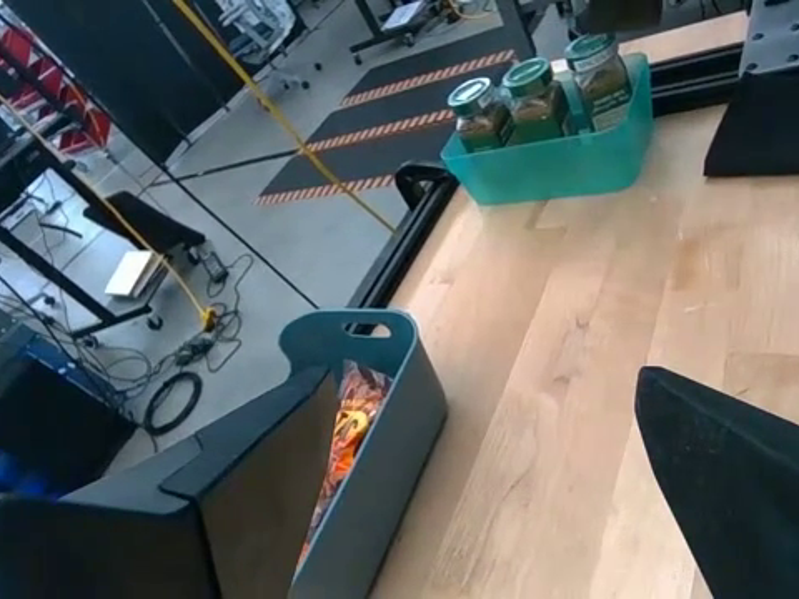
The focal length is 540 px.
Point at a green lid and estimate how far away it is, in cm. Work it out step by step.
Location: (526, 77)
Edge pixels: (503, 86), (549, 70)
Apparent span = sqrt((549 - 503)^2 + (86 - 70)^2) = 49 px
Real span ≈ 4.1 cm
Distance from the camera = focal length * real span / apparent span = 540 * 4.1 / 49 = 45.2 cm
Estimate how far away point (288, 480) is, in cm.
8.2
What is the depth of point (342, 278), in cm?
234.0
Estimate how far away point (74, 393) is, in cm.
209.1
